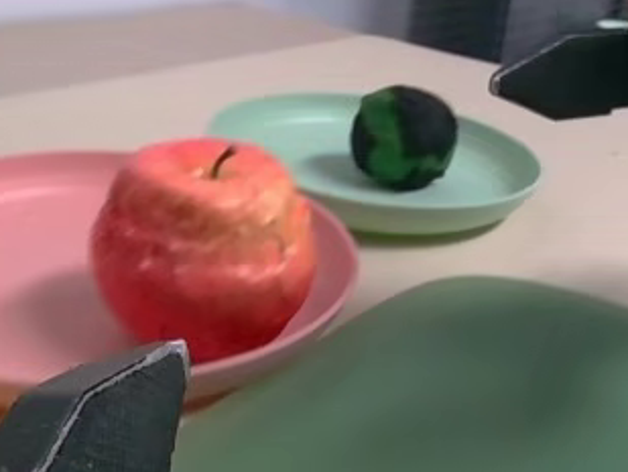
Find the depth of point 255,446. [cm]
24.3
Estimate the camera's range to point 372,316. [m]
0.320
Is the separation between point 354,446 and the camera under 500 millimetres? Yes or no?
yes
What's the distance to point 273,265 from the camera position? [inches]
10.5
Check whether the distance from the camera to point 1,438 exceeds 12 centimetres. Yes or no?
no
